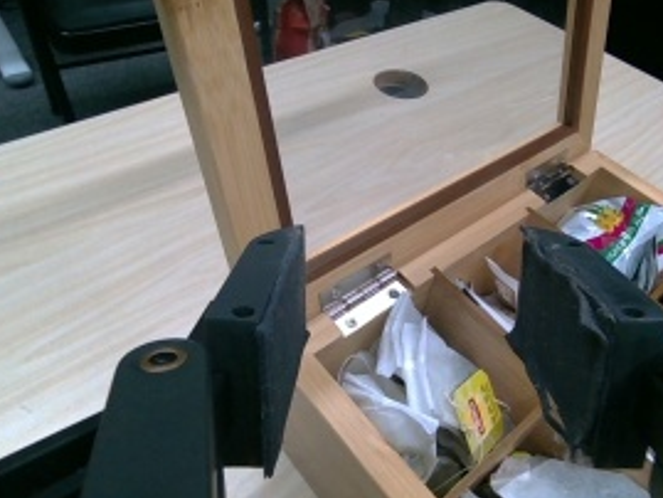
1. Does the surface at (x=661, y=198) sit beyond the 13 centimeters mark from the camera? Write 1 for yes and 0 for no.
1
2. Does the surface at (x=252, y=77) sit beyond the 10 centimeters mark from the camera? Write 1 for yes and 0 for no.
1
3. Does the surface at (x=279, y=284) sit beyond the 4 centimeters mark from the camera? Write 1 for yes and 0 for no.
1
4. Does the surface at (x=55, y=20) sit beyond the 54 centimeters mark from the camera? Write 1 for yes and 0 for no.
1
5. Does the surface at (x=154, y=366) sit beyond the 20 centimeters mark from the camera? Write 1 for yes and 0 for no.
0
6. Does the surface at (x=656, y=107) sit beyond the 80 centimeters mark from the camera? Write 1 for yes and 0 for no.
0
